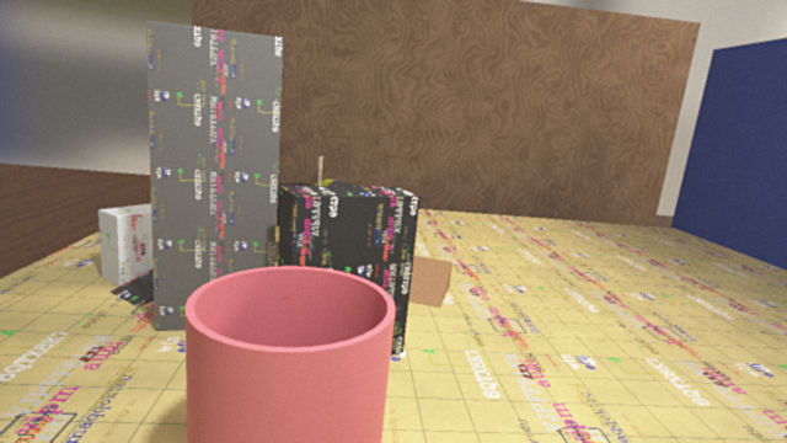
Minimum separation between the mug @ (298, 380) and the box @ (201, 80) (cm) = 8.7
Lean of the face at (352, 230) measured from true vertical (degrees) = 0
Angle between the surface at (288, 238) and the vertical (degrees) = 0
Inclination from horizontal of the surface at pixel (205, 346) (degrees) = 90
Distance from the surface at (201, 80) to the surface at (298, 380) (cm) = 23.8
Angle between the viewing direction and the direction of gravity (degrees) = 77
